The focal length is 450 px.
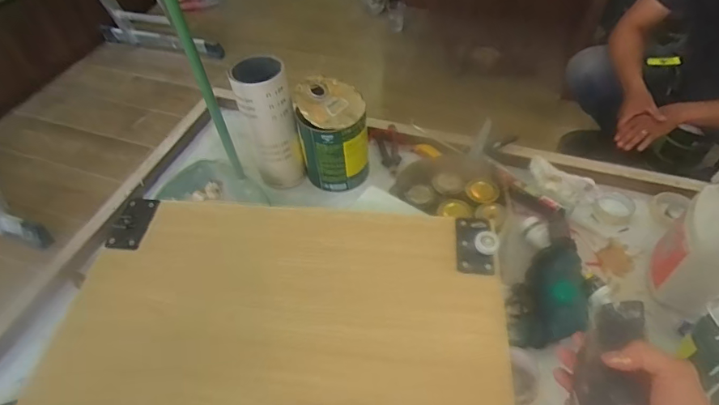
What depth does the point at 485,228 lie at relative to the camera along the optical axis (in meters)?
0.591

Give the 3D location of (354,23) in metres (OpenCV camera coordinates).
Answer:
(-0.027, -0.910, 2.317)

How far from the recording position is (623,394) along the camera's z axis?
0.374 meters

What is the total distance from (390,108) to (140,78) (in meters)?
1.136

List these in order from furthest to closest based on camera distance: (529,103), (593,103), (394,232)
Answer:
(529,103)
(593,103)
(394,232)

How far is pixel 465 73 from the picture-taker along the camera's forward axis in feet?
6.298

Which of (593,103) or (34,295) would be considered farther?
(593,103)

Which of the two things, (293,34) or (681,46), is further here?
(293,34)

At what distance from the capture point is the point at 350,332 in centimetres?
50.3

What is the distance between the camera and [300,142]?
3.479 ft

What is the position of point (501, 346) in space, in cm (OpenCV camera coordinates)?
(14.7, 14.9, 47.2)

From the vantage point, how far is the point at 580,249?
94.6 cm

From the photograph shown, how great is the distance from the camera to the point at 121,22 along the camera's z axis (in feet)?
7.185

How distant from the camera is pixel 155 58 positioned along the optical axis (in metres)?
2.087

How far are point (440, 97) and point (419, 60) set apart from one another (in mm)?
316

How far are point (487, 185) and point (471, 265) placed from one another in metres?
0.466

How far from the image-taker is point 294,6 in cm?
244.3

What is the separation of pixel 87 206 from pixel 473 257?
1.481m

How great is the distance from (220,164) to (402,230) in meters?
0.604

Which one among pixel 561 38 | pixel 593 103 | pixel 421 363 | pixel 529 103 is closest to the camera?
pixel 421 363

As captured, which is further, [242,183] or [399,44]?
[399,44]

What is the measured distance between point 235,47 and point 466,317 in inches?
84.71

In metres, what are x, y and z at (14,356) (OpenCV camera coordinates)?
(-0.686, 0.307, 0.905)
